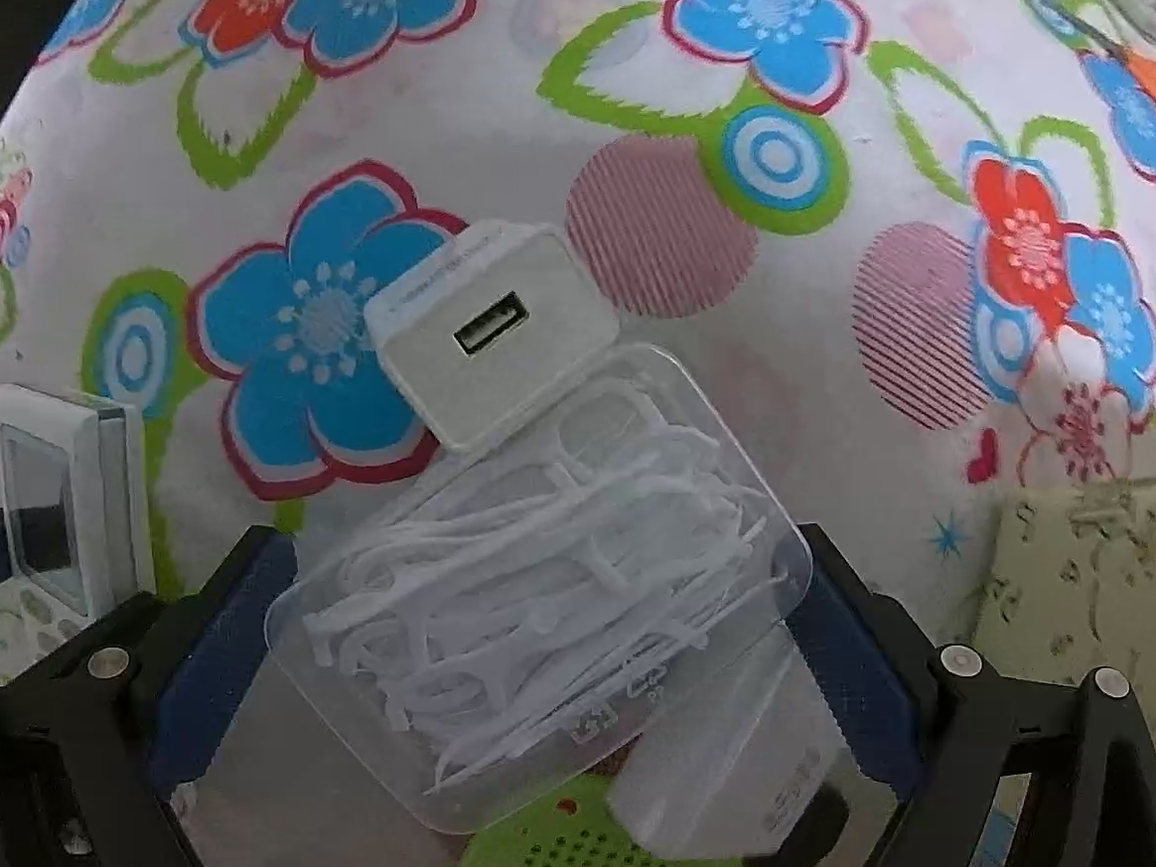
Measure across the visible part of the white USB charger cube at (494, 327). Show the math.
Real size ≈ 3.8 cm
Endpoints: (402, 393), (580, 267)
Apparent size = sqrt((580 - 402)^2 + (393 - 267)^2) = 218 px
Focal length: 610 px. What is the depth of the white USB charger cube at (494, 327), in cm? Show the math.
Depth = focal length * real size / apparent size = 610 * 3.8 / 218 = 10.6 cm
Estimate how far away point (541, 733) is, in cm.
8.9
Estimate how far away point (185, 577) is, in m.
0.145
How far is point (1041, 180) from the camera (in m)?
0.165
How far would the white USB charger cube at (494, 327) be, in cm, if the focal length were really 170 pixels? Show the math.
Depth = focal length * real size / apparent size = 170 * 3.8 / 218 = 3.0 cm
